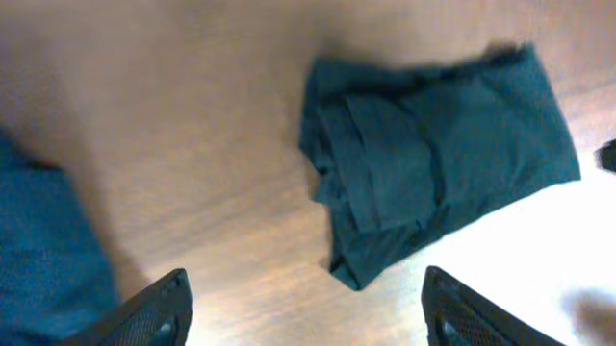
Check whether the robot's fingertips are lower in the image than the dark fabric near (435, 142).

yes

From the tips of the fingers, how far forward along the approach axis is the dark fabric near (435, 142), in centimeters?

23.0 cm

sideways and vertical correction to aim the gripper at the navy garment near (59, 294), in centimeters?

left 21.5 cm, down 13.9 cm

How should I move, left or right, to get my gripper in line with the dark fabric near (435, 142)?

right

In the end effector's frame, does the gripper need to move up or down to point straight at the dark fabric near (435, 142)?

down

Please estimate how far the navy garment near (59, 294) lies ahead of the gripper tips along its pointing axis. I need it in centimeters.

12.2 cm

